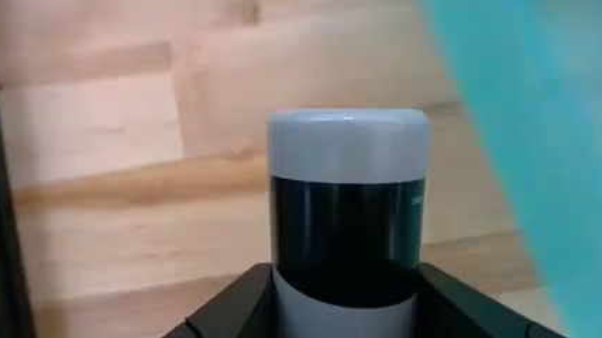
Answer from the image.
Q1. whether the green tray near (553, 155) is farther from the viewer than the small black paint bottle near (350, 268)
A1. yes

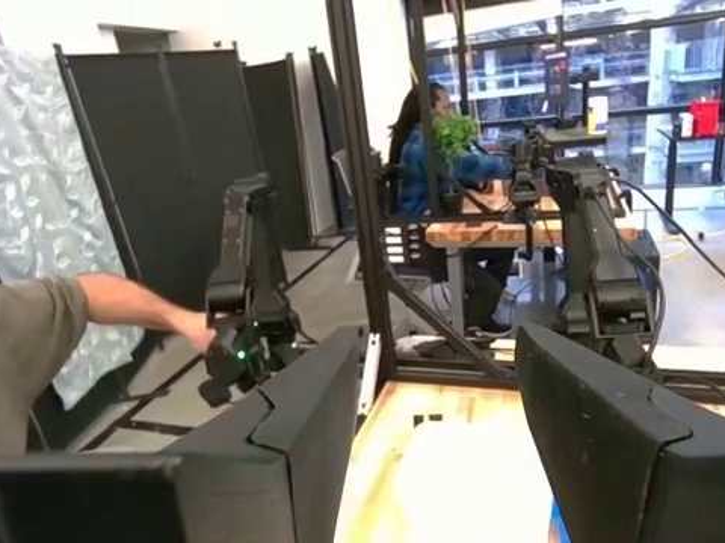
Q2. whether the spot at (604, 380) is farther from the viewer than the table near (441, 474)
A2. no

